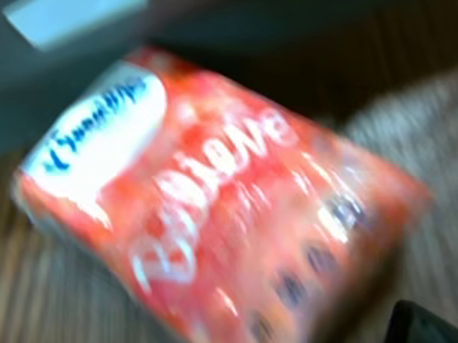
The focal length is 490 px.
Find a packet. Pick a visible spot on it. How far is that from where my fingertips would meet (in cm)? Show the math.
Where the fingertips would meet: at (160, 330), depth ≈ 9.5 cm
Packet: at (242, 216), depth ≈ 8.8 cm
Forward = object depth - fingertip depth = 8.8 - 9.5 = -0.7 cm
Right of the fingertips ≈ 1.5 cm
Down from the fingertips ≈ -2.3 cm
Total distance = √(forward² + right² + down²) = √((-0.7)² + 1.5² + (-2.3)²) = 2.8 cm
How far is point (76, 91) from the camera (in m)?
0.128
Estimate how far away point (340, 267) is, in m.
0.082
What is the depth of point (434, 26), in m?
0.128
